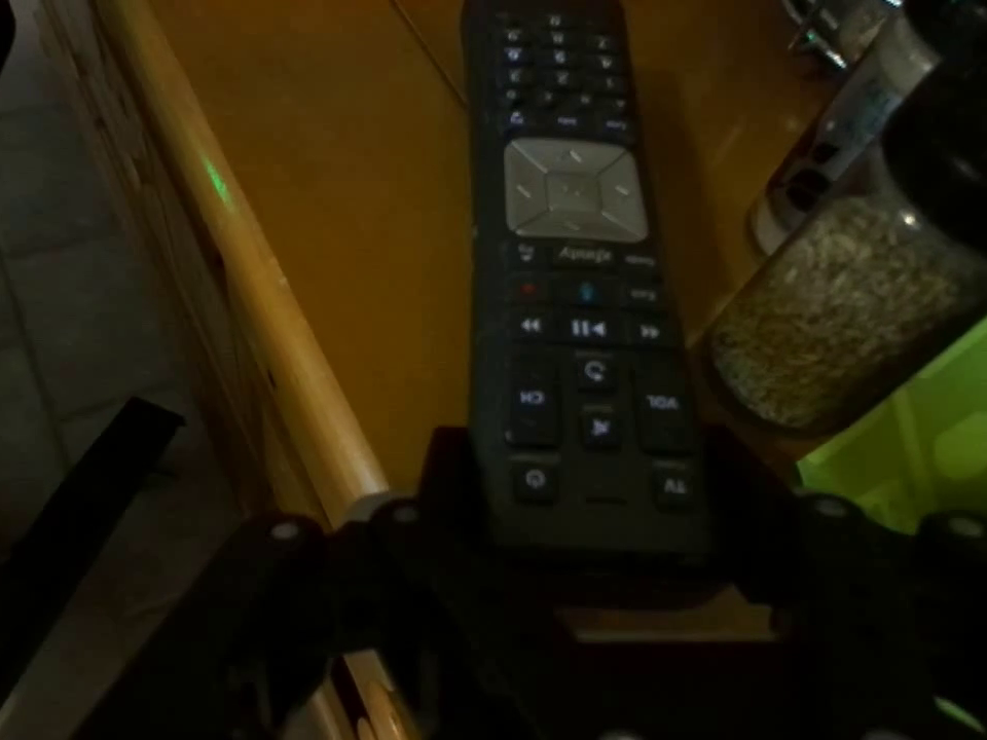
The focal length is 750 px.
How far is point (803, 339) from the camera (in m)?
0.19
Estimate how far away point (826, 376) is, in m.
0.19
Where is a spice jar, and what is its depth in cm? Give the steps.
Location: (956, 217)
Edge pixels: (835, 188), (983, 316)
Size in pixels = √((983 - 835)² + (316 - 188)²) = 196 px
Physical size ≈ 4.0 cm
Depth = focal length × physical size / size in pixels = 750 × 4.0 / 196 = 15.3 cm
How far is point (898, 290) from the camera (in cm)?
16.2
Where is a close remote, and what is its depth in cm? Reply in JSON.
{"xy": [582, 414], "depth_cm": 14.9}
